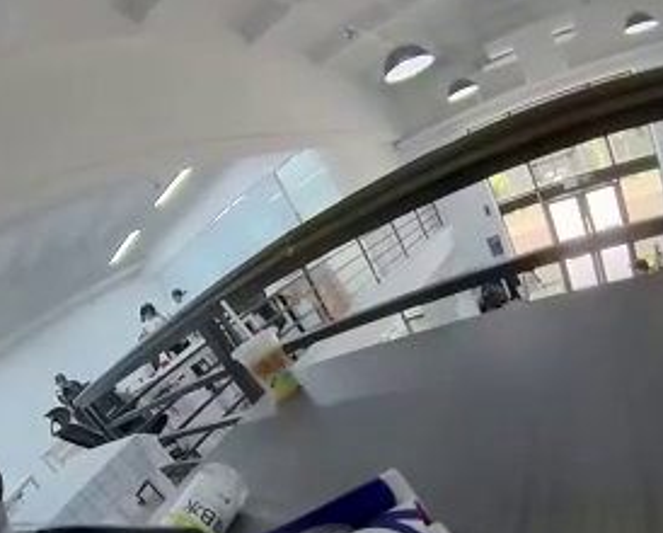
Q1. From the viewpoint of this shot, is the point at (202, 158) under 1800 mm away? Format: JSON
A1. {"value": false}

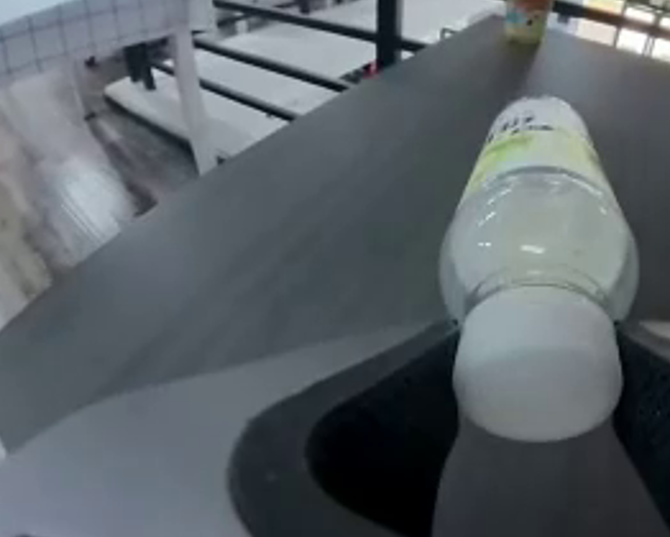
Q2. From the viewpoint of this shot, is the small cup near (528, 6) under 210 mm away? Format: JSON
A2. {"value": false}

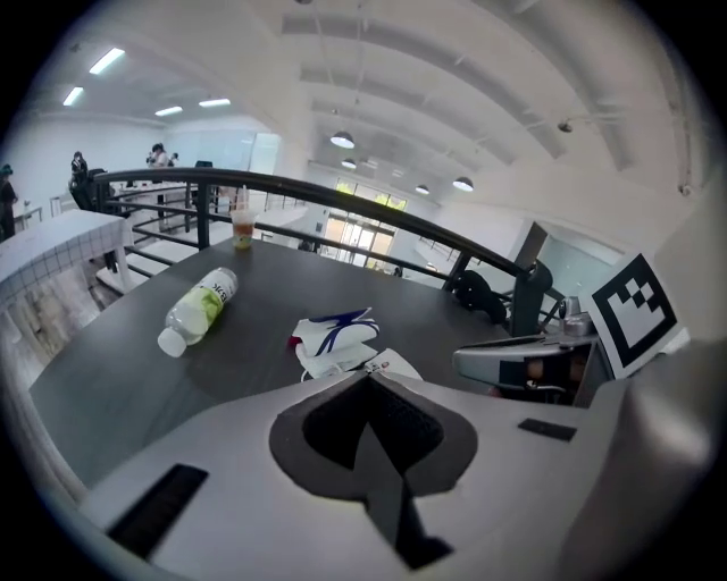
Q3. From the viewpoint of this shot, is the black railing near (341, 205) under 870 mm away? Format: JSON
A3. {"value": true}

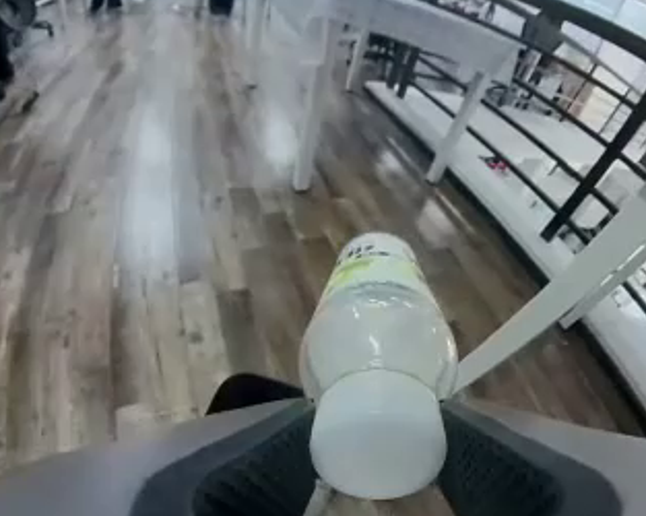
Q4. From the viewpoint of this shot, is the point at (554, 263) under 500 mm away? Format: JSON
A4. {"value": false}

